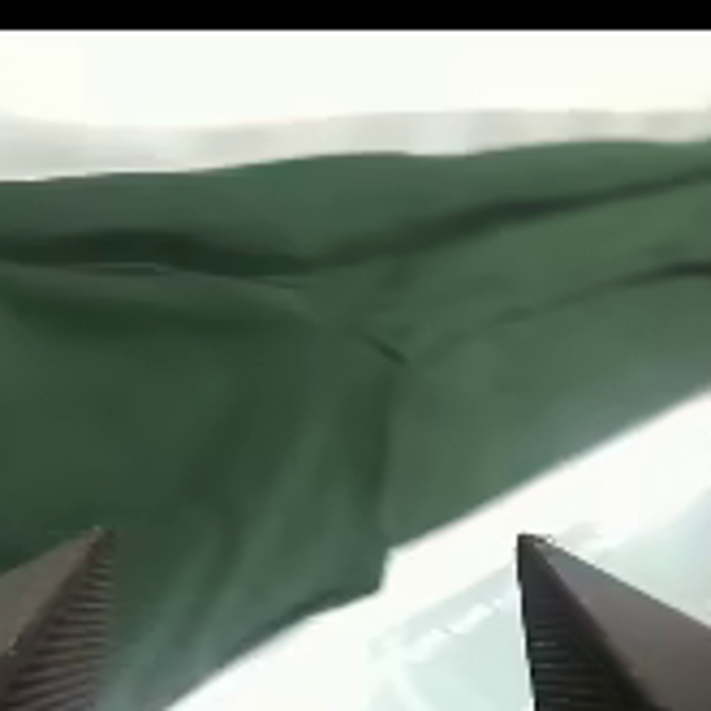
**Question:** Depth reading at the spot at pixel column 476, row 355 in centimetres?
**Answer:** 45.2 cm.

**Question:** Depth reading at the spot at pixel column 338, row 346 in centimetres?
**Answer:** 37.2 cm.

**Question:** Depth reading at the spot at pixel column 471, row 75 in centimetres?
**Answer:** 44.0 cm.

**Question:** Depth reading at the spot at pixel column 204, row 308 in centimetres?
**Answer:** 31.8 cm.

